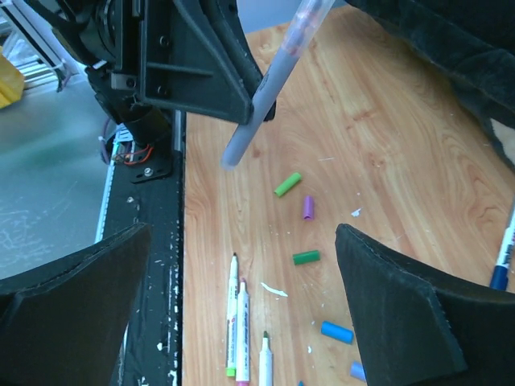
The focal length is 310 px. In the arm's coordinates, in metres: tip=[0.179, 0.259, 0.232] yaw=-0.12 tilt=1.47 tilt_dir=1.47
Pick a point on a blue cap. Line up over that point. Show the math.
Blue cap: at (339, 333)
Spot straight below the gripper: (288, 327)
Gap right in the picture: about 0.052 m
Gap up in the picture: about -0.010 m
Picture right, in the arm's axes = (cos(yaw), sin(yaw)) = (cos(-0.12), sin(-0.12)) = (0.993, -0.120)
Picture up, in the arm's axes = (-sin(yaw), cos(yaw)) = (0.120, 0.993)
Move = gap right * picture right + gap up * picture up = 0.052 * (0.993, -0.120) + (-0.010) * (0.120, 0.993) = (0.050, -0.016) m
New position = tip + move = (0.179, 0.259) + (0.050, -0.016) = (0.229, 0.243) m
Distance to move = sqrt(0.050^2 + (-0.016)^2) = 0.052 m
Already lined up (within 0.02 m)? 0.052 >= 0.02, so no
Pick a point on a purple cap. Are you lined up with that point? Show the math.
Purple cap: at (308, 212)
Spot straight below the gripper: (288, 327)
Gap right in the picture: about 0.034 m
Gap up in the picture: about 0.130 m
Picture right, in the arm's axes = (cos(yaw), sin(yaw)) = (cos(-0.12), sin(-0.12)) = (0.993, -0.120)
Picture up, in the arm's axes = (-sin(yaw), cos(yaw)) = (0.120, 0.993)
Move = gap right * picture right + gap up * picture up = 0.034 * (0.993, -0.120) + 0.130 * (0.120, 0.993) = (0.049, 0.125) m
New position = tip + move = (0.179, 0.259) + (0.049, 0.125) = (0.228, 0.384) m
Distance to move = sqrt(0.049^2 + 0.125^2) = 0.134 m
Lined up (within 0.02 m)? 0.134 >= 0.02, so no
